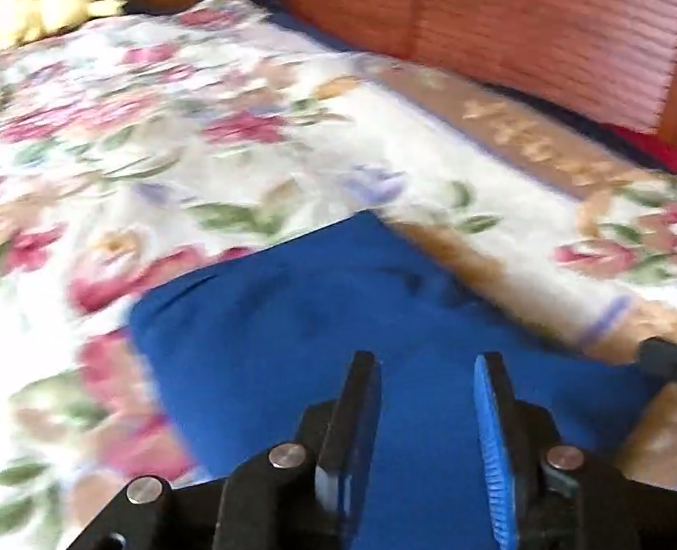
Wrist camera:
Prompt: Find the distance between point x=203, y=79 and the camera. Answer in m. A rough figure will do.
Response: 0.89m.

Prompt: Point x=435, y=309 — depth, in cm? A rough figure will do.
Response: 32cm.

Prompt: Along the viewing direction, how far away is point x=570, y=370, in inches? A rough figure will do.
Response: 9in.

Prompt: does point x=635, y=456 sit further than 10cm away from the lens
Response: Yes.

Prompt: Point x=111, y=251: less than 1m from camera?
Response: Yes.

